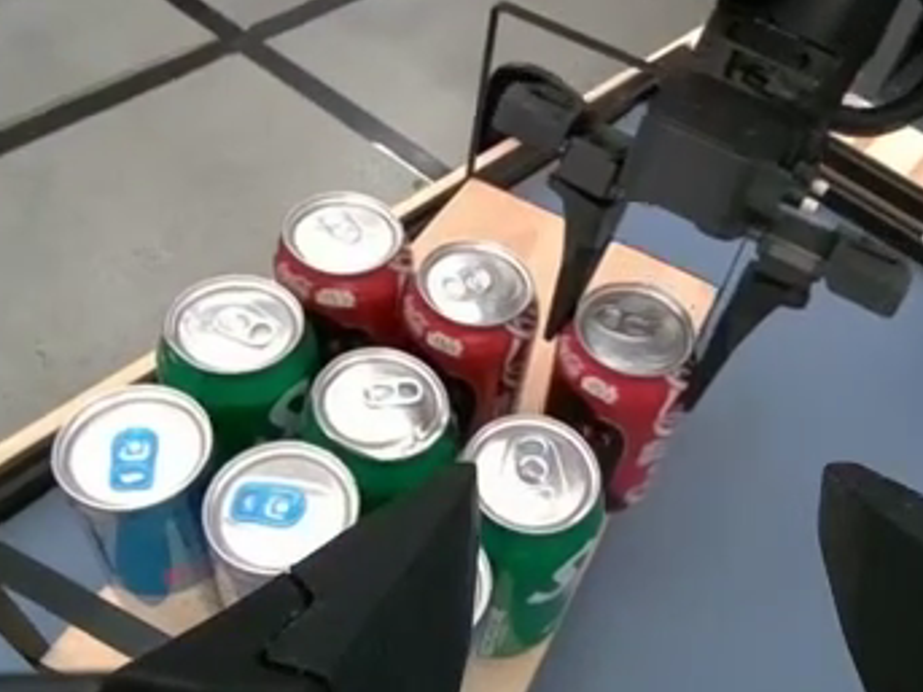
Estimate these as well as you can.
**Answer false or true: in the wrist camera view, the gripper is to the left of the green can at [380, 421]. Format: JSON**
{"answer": "false"}

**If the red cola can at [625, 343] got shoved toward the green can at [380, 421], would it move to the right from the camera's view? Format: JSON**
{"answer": "no"}

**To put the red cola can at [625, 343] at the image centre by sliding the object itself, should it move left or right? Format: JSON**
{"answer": "left"}

